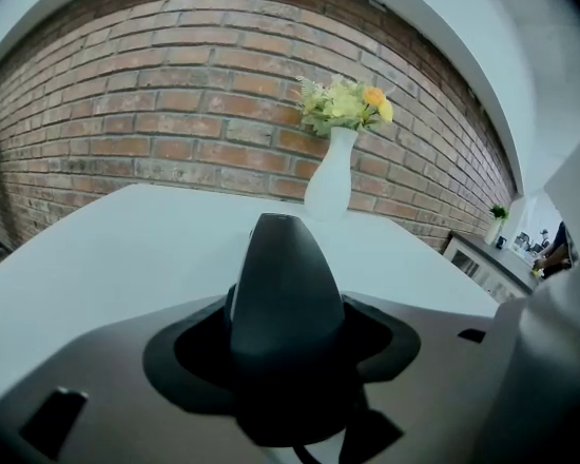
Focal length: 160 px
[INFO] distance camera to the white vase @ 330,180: 31.1 cm
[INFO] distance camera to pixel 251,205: 35.1 cm
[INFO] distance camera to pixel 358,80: 29.3 cm
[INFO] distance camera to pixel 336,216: 35.2 cm
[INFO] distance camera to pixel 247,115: 29.7 cm
